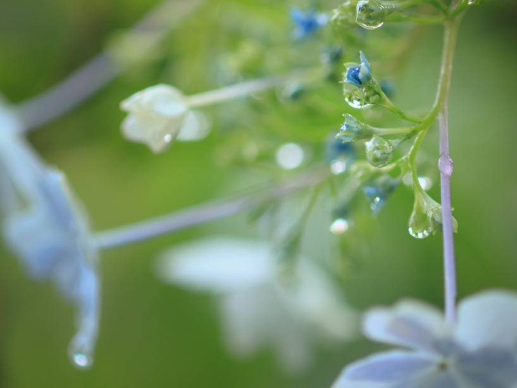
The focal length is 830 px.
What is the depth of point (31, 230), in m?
0.113
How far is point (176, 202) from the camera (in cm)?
18.6
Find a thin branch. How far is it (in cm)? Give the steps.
Position in the image: (201, 214)
Opposite edges: (92, 245), (325, 176)
Size in the image = √((325 - 92)² + (245 - 176)²) = 243 px
True size ≈ 3.2 cm
Depth = focal length · true size / size in the image = 830 · 3.2 / 243 = 10.9 cm
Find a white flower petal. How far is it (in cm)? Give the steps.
Position in the image: (216, 264)
Opposite edges: (158, 267), (269, 262)
Size in the image = √((269 - 158)² + (267 - 262)²) = 111 px
True size ≈ 1.8 cm
Depth = focal length · true size / size in the image = 830 · 1.8 / 111 = 13.5 cm
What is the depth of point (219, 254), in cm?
13.7
